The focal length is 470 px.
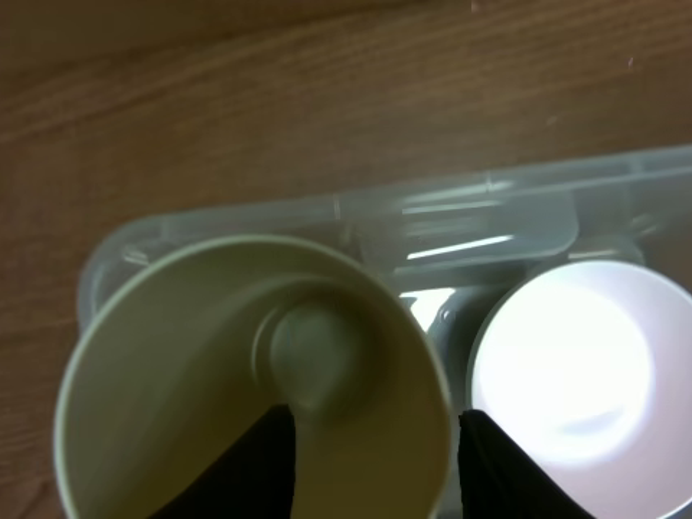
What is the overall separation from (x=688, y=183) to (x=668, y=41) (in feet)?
0.645

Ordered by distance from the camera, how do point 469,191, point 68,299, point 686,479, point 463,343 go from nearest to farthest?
point 469,191 → point 686,479 → point 463,343 → point 68,299

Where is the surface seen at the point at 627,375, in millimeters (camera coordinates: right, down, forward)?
(129, 53, 204)

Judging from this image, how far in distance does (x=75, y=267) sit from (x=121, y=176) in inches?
2.48

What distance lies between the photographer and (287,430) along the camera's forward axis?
89 mm

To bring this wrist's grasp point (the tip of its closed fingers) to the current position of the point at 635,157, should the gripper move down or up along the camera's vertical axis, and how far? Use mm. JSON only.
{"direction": "up", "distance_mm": 68}

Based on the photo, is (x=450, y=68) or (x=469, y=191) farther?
(x=450, y=68)

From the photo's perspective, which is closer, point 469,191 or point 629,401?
point 469,191

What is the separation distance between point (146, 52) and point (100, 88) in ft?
0.123

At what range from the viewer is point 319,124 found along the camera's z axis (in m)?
0.300

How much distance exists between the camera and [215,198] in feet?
0.983

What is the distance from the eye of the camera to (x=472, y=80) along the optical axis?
297mm

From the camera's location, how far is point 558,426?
205 millimetres

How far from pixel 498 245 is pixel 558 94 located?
0.157m

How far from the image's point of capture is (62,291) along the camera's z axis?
300 mm

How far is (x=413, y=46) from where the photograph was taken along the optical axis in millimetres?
301

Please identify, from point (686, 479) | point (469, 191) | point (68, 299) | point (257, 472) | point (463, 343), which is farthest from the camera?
point (68, 299)

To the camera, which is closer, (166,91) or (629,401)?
(629,401)

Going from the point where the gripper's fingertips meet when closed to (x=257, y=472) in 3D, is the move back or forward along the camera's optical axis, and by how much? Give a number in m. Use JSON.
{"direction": "back", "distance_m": 0.025}

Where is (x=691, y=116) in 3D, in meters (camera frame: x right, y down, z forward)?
(0.223, -0.093, 0.284)

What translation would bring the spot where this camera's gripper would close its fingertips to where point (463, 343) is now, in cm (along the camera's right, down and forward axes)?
(6.5, 1.7, 18.2)

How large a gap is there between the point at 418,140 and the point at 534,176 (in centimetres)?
15.3

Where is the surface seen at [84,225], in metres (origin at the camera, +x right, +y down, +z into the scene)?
(-0.162, -0.021, 0.303)

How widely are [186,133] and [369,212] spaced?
19.9cm

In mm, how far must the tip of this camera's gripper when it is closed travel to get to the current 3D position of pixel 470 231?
106

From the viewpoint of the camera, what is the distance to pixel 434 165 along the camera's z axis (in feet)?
0.961

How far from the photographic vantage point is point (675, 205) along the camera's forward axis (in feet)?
0.611
